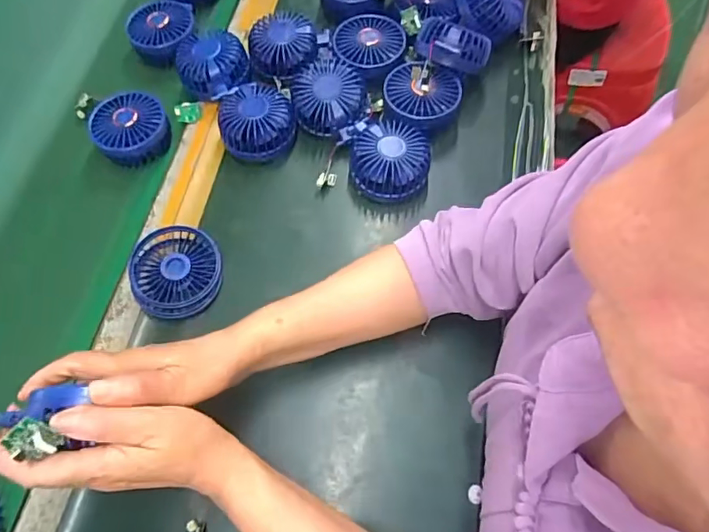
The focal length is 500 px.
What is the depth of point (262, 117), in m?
0.560
